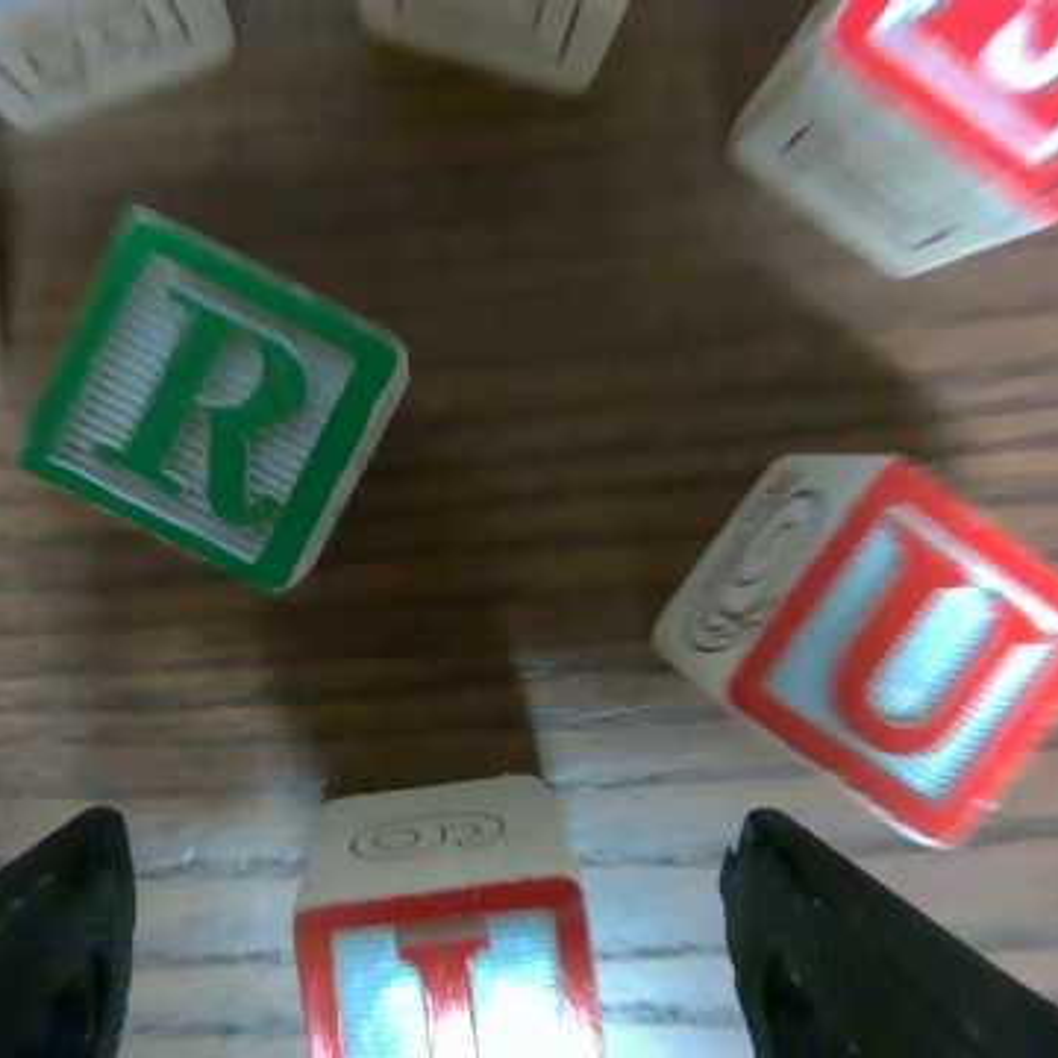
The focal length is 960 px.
width across the block located at (221, 395): 3.1 centimetres
camera-to-block located at (221, 395) distance: 9.3 centimetres
